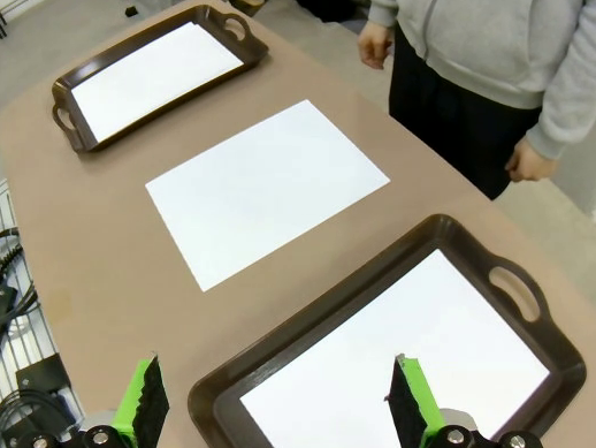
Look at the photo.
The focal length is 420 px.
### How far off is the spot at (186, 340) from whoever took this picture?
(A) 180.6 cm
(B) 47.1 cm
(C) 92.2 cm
(B)

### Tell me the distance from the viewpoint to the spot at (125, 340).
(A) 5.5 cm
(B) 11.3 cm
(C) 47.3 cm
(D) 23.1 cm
(C)

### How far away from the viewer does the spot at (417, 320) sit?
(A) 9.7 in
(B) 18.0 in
(B)

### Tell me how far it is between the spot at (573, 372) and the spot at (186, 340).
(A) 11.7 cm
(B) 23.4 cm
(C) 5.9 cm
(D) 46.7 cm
(D)

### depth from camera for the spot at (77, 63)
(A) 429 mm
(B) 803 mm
(B)

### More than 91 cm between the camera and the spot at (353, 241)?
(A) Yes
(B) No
(B)

